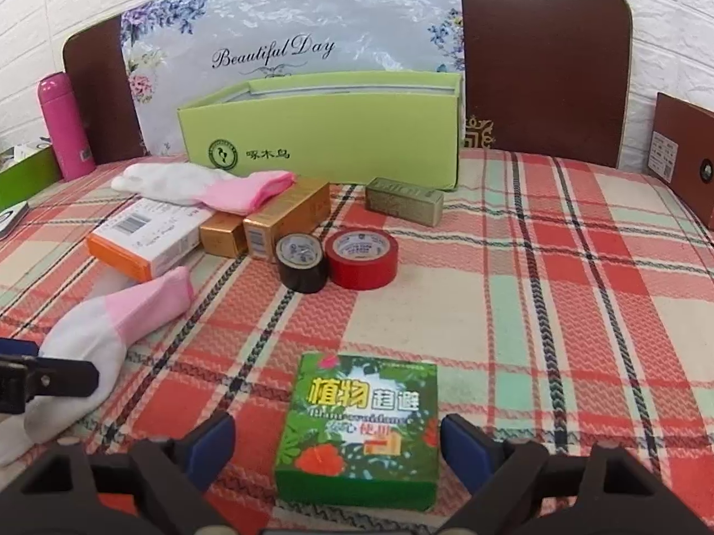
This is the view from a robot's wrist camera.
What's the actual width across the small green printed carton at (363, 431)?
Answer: 5.2 cm
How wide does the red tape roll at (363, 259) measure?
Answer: 4.3 cm
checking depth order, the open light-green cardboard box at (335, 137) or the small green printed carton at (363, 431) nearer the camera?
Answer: the small green printed carton
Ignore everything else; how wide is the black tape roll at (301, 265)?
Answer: 2.9 cm
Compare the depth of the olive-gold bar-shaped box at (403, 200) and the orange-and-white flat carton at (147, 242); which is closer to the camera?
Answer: the orange-and-white flat carton
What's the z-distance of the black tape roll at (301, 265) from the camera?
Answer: 24.6 cm
